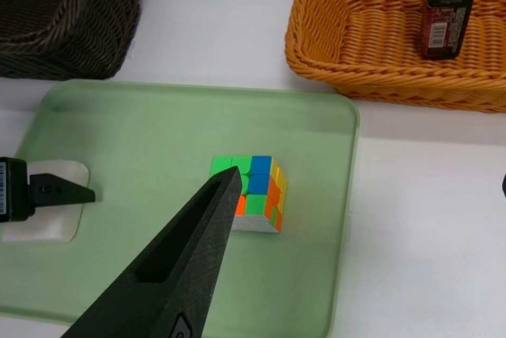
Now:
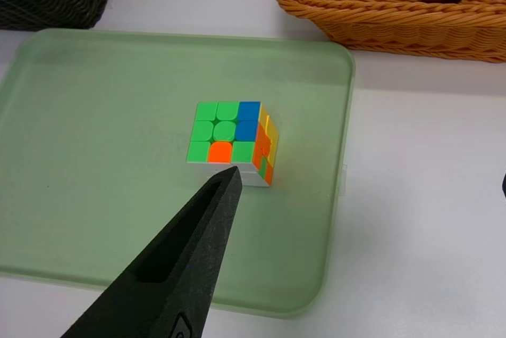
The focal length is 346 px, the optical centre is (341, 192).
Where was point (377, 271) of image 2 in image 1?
[381, 316]
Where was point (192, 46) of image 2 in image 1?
[206, 96]
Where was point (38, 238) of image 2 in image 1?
[57, 281]
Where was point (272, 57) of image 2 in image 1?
[281, 107]
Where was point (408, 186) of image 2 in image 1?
[410, 232]
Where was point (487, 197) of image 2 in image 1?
[486, 243]
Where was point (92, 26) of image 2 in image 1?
[112, 76]
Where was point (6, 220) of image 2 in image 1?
[27, 263]
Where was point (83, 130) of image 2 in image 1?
[102, 176]
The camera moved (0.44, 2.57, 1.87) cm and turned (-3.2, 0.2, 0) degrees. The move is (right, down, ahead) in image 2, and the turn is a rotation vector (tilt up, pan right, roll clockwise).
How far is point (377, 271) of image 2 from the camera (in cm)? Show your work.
In image 1: (381, 316)
Lens distortion: small
Without the rotation = (381, 316) rotated by (3.2, -0.2, 0) degrees = (379, 295)
Parallax in y = 295 - 271 = 24 px
Pixels from centre = 295 - 192 = 103 px
Depth = (focal length * move down - pixels from centre * move ahead) / parallax = (346 * 2.57 - 103 * 1.87) / 24 = (889.22 - 192.61) / 24 = 696.61 / 24 = 29.0 cm
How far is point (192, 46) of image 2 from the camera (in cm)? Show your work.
In image 1: (206, 96)
Lens distortion: small
Without the rotation = (206, 96) rotated by (3.2, -0.2, 0) degrees = (202, 75)
Parallax in y = 75 - 46 = 29 px
Pixels from centre = 75 - 192 = -117 px
Depth = (focal length * move down - pixels from centre * move ahead) / parallax = (346 * 2.57 - (-117) * 1.87) / 29 = (889.22 - (-218.79)) / 29 = 1108.01 / 29 = 38.2 cm
